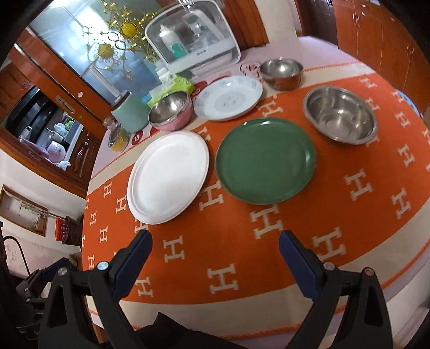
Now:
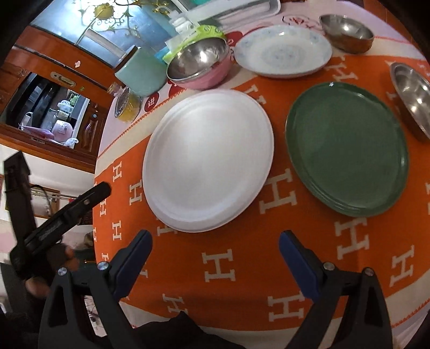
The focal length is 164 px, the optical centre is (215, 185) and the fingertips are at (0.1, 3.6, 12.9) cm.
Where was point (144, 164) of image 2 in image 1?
[129, 182]
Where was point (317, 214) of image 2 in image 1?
[237, 207]
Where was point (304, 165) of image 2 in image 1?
[226, 177]
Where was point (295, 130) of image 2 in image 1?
[222, 157]
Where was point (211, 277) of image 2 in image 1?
[169, 258]
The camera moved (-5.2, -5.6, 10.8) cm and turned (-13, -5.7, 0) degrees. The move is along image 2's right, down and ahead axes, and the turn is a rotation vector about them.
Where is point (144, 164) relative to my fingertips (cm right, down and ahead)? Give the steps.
Same point in image 1: (129, 182)
Lens distortion: too large to triangulate
Depth by eye ≈ 28.2 cm
Right of the camera ≈ -13.2 cm
Down from the camera ≈ -3.9 cm
From the fingertips = (right, down, depth) − fingertips = (-13.2, -3.9, 28.2) − (0.1, 3.6, 12.9) = (-13.3, -7.5, 15.3) cm
Between the fingers? no
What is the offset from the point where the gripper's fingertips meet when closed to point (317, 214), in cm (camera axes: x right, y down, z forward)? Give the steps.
Same point in image 1: (237, 207)
Lens distortion: too large to triangulate
Depth by eye ≈ 15.6 cm
Right of the camera ≈ 11.4 cm
Down from the camera ≈ 3.3 cm
From the fingertips = (right, down, depth) − fingertips = (11.4, 3.3, 15.6) − (0.1, 3.6, 12.9) = (11.3, -0.3, 2.7) cm
Between the fingers? no
